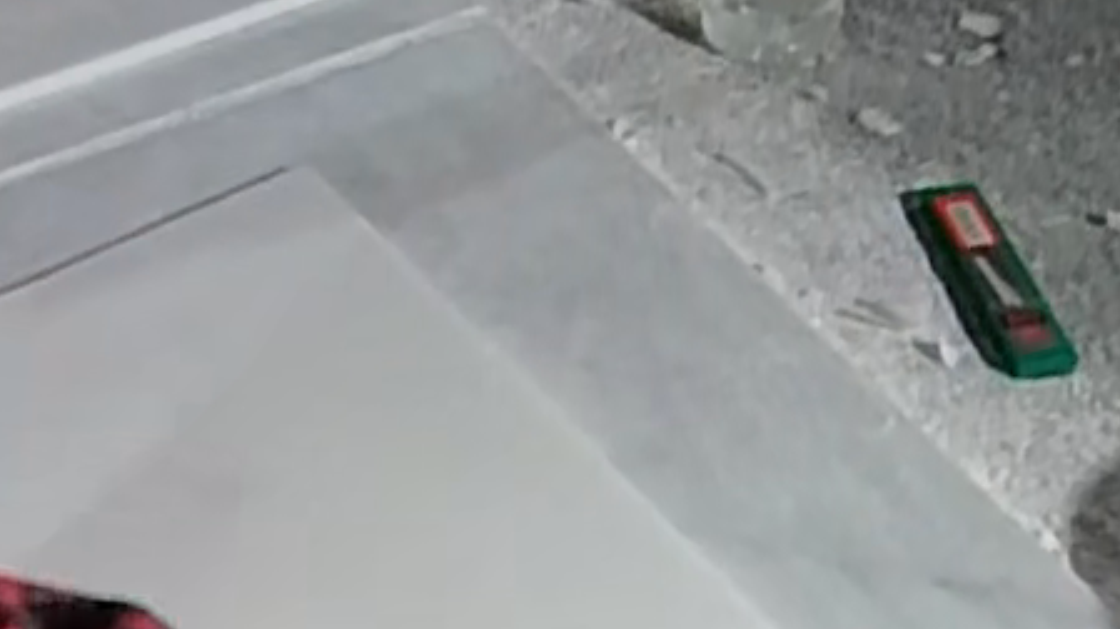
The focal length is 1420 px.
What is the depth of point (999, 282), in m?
0.579
